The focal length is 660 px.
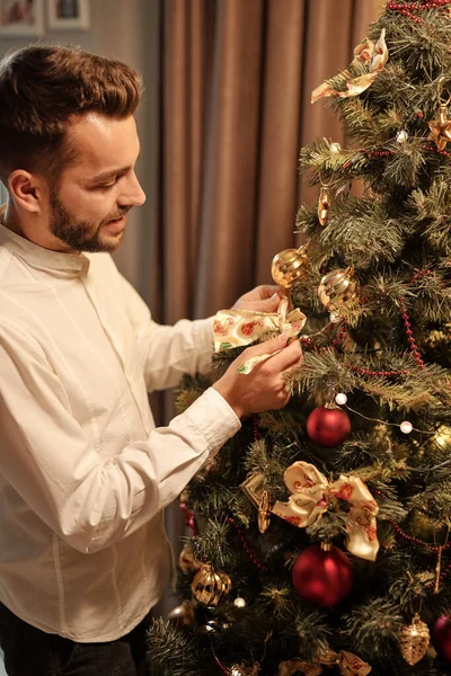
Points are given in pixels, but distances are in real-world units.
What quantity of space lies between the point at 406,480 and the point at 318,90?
643mm

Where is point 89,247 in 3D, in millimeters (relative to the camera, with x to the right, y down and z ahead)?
(-247, -165, 1202)

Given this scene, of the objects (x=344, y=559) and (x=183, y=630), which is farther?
(x=183, y=630)

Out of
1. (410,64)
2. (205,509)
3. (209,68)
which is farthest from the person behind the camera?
(209,68)

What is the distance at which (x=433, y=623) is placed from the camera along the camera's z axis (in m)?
1.05

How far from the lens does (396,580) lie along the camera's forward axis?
1001 mm

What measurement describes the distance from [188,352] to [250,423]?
0.30 meters

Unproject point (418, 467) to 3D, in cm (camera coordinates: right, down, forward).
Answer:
(30, 20, 103)

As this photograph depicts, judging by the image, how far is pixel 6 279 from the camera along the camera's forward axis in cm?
115

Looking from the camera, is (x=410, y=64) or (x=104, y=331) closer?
(x=410, y=64)

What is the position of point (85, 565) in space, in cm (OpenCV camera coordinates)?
(-26, 42, 121)

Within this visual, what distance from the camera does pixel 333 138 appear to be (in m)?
1.51

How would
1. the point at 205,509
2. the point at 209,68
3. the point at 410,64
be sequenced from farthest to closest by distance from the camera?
the point at 209,68, the point at 205,509, the point at 410,64

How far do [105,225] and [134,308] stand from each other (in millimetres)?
350

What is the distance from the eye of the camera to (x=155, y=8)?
1679mm

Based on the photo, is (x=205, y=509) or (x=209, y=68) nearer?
(x=205, y=509)

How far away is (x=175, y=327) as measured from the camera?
4.95 feet

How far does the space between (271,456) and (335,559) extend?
20 centimetres

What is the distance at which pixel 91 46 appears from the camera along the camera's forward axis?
176 centimetres

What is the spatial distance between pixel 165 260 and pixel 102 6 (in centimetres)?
68

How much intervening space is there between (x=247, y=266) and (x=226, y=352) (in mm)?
480

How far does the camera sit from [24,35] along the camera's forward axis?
1817 millimetres

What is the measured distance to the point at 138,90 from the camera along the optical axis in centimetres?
119
